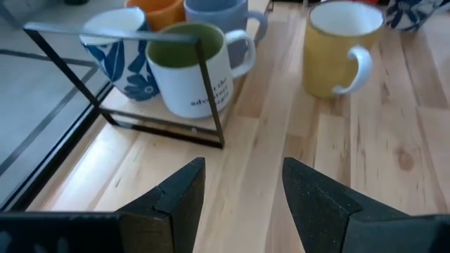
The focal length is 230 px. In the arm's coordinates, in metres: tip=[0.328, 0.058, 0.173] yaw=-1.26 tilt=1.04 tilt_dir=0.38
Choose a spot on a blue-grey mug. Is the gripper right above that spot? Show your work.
Blue-grey mug: at (226, 13)
Spot straight below the gripper: (256, 250)
Offset right in the image ≈ -0.016 m
Offset up in the image ≈ 0.244 m
Image right, in the arm's axes = (cos(yaw), sin(yaw)) = (cos(-1.26), sin(-1.26)) = (0.306, -0.952)
Image up, in the arm's axes = (-sin(yaw), cos(yaw)) = (0.952, 0.306)
Move = offset right × image right + offset up × image up = -0.016 × (0.306, -0.952) + 0.244 × (0.952, 0.306) = (0.227, 0.090) m
Goal = tip + move = (0.328, 0.058) + (0.227, 0.090) = (0.555, 0.148) m
Length of the move = √(0.227² + 0.090²) = 0.244 m
Lined up (within 0.02 m)? 0.244 ≥ 0.02, so no
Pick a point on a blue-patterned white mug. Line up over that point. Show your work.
Blue-patterned white mug: at (117, 53)
Spot straight below the gripper: (256, 250)
Offset right in the image ≈ -0.139 m
Offset up in the image ≈ 0.174 m
Image right, in the arm's axes = (cos(yaw), sin(yaw)) = (cos(-1.26), sin(-1.26)) = (0.306, -0.952)
Image up, in the arm's axes = (-sin(yaw), cos(yaw)) = (0.952, 0.306)
Move = offset right × image right + offset up × image up = -0.139 × (0.306, -0.952) + 0.174 × (0.952, 0.306) = (0.123, 0.186) m
Goal = tip + move = (0.328, 0.058) + (0.123, 0.186) = (0.451, 0.244) m
Length of the move = √(0.123² + 0.186²) = 0.223 m
Already lined up (within 0.02 m)? 0.223 ≥ 0.02, so no
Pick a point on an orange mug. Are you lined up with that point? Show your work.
Orange mug: at (169, 13)
Spot straight below the gripper: (256, 250)
Offset right in the image ≈ -0.093 m
Offset up in the image ≈ 0.265 m
Image right, in the arm's axes = (cos(yaw), sin(yaw)) = (cos(-1.26), sin(-1.26)) = (0.306, -0.952)
Image up, in the arm's axes = (-sin(yaw), cos(yaw)) = (0.952, 0.306)
Move = offset right × image right + offset up × image up = -0.093 × (0.306, -0.952) + 0.265 × (0.952, 0.306) = (0.224, 0.170) m
Goal = tip + move = (0.328, 0.058) + (0.224, 0.170) = (0.552, 0.228) m
Length of the move = √(0.224² + 0.170²) = 0.281 m
Lined up (within 0.02 m)? 0.281 ≥ 0.02, so no
